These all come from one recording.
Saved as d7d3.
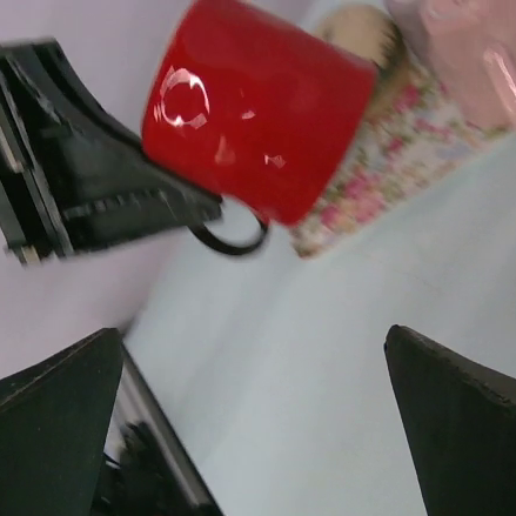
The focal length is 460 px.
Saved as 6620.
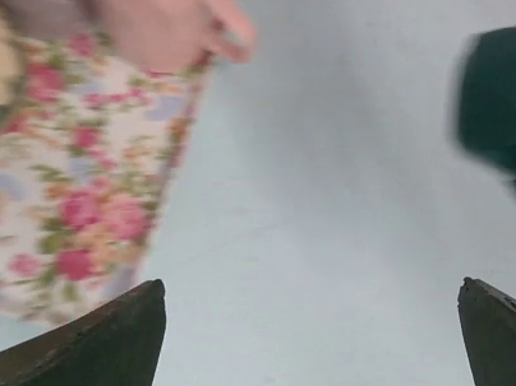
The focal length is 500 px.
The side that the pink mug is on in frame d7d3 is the right.
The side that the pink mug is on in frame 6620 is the left.
